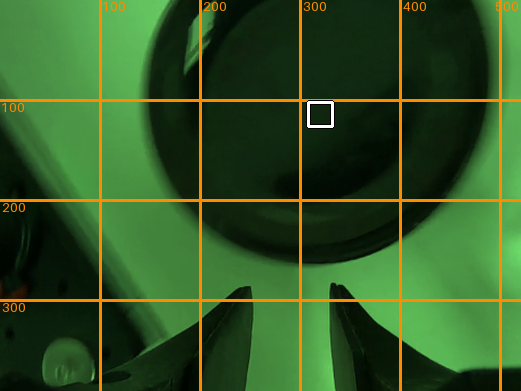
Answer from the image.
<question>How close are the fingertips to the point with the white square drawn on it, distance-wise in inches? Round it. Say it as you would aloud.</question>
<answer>three inches</answer>
